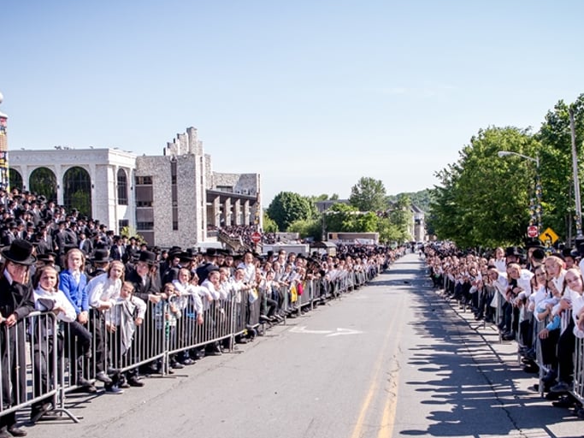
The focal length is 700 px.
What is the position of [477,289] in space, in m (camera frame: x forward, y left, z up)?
(22.90, -6.23, -2.36)

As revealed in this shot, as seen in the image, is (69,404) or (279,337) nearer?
(69,404)

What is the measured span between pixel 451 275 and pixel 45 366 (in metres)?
26.8

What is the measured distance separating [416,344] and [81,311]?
27.7ft

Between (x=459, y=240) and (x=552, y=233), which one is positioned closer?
(x=552, y=233)

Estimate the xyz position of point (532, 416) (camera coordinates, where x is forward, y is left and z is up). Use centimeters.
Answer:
(822, -295, -242)

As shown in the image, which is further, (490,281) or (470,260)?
(470,260)

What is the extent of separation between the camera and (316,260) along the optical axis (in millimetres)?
35920

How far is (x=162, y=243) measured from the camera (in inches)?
3190

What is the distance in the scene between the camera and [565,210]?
137ft

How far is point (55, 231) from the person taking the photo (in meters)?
24.4

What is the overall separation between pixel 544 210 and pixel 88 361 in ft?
131

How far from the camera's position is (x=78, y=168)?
249 ft

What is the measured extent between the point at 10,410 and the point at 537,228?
116 feet

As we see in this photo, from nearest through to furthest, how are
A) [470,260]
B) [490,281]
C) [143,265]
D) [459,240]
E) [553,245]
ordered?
[143,265]
[490,281]
[470,260]
[553,245]
[459,240]

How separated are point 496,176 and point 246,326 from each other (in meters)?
36.0

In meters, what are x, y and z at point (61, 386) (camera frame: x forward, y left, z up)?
(8.61, 2.79, -2.04)

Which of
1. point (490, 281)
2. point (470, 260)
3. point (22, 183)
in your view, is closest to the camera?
point (490, 281)

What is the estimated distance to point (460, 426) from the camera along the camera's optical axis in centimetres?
772

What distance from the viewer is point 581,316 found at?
7.83 metres

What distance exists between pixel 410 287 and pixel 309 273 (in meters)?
17.8

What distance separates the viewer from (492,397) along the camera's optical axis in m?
9.43

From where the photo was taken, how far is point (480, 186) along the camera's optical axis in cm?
4954
